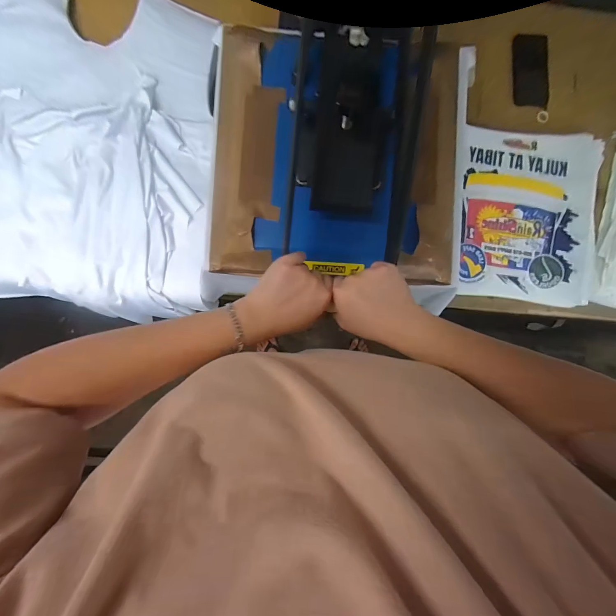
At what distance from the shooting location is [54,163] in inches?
22.05

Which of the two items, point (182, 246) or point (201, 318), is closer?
point (201, 318)

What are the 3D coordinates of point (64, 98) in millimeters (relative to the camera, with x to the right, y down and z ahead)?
(-482, -416, 579)

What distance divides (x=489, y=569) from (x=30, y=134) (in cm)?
91.4

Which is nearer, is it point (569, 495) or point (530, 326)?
point (569, 495)

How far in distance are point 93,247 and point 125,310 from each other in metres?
0.14

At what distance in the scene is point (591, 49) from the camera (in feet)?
2.24

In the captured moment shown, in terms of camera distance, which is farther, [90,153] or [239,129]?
[90,153]

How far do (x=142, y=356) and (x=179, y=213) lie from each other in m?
0.40

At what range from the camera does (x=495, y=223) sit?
2.085 ft

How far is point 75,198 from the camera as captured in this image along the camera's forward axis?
1.850 ft

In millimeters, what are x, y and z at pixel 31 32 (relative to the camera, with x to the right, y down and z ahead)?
(-564, -562, 596)

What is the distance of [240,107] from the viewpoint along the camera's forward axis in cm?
43.5

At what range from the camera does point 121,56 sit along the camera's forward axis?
60.4 centimetres

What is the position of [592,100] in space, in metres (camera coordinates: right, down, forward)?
(0.637, -0.465, 0.654)

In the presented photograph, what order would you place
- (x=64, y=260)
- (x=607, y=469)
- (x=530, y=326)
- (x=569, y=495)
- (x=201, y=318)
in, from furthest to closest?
(x=530, y=326) > (x=64, y=260) > (x=201, y=318) > (x=607, y=469) > (x=569, y=495)

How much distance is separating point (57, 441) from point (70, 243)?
517 millimetres

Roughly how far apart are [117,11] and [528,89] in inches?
36.43

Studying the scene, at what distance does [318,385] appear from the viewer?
226 mm

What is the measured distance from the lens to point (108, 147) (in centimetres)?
56.9

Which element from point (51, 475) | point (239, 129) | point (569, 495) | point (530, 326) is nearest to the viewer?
point (569, 495)

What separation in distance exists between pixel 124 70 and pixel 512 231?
88.0 cm

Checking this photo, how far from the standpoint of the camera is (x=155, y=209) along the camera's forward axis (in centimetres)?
58.4
